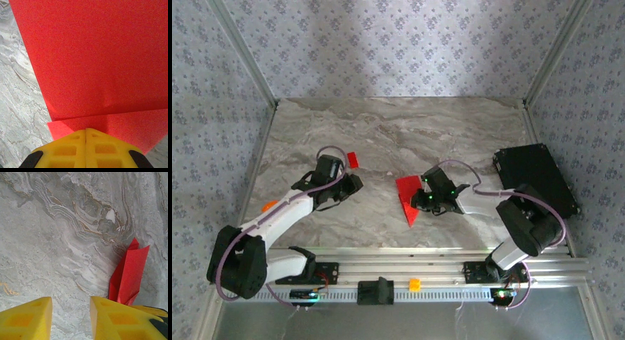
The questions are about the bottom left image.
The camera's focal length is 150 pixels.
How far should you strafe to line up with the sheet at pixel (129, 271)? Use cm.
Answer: 10.0 cm right.
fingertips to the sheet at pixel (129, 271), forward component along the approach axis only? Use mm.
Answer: Roughly 142 mm.
